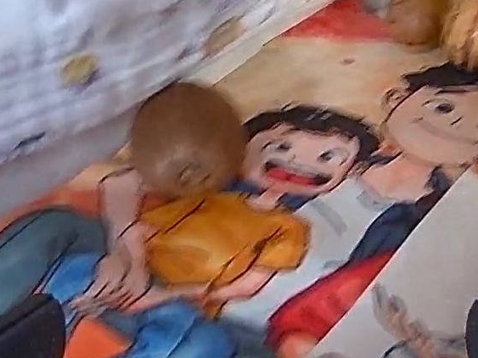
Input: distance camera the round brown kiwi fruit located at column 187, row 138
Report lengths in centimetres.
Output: 28.0 centimetres.
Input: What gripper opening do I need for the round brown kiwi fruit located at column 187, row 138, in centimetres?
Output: 5.4 centimetres.
